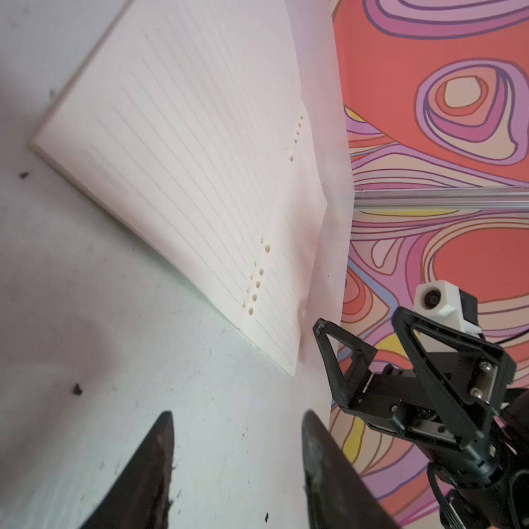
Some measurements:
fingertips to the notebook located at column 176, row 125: 11.0 cm
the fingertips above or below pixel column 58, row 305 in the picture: below
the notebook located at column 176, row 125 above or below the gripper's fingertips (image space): above
